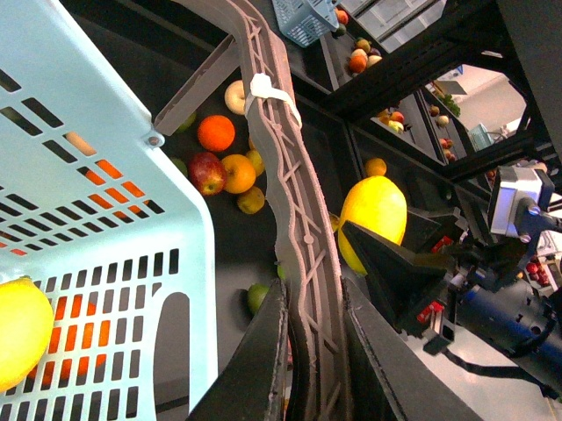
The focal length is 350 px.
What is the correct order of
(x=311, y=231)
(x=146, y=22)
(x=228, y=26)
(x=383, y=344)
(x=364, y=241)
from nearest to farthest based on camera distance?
1. (x=383, y=344)
2. (x=311, y=231)
3. (x=228, y=26)
4. (x=364, y=241)
5. (x=146, y=22)

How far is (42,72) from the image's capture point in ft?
0.61

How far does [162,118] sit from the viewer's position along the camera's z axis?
0.738ft

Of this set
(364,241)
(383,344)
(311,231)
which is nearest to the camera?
(383,344)

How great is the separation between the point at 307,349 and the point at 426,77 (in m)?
1.11

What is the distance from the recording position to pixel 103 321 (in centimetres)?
28.7

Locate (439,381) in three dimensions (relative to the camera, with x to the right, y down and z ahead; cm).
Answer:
(2.9, 3.0, 6.3)

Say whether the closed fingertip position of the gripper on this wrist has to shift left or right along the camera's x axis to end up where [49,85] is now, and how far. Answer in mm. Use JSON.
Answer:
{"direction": "left", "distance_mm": 137}

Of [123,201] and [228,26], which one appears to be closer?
[228,26]

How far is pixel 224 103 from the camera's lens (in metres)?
0.84

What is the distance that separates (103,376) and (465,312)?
0.28m

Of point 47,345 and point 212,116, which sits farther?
point 212,116

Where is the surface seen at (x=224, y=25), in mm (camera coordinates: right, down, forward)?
(-26, -86, 158)

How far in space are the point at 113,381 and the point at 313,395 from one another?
25.0 centimetres

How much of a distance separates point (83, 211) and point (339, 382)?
0.27 metres

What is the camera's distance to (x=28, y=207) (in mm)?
291

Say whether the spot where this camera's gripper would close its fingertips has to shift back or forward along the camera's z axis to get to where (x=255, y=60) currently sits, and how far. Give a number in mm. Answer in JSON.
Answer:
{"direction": "forward", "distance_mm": 32}

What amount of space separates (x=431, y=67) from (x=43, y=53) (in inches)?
40.54

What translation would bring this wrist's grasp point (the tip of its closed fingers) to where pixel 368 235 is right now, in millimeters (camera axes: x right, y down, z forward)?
(54, -6, 150)

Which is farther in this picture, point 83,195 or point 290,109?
point 83,195

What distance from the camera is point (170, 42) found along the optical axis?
728 millimetres

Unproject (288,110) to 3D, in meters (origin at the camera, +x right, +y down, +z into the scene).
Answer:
(0.003, -0.037, 0.125)

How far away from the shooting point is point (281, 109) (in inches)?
4.90

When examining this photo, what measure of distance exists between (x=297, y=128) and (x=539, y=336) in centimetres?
22.9

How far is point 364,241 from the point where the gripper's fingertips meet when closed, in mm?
161

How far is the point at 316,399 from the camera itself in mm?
76

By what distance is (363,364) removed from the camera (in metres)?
0.07
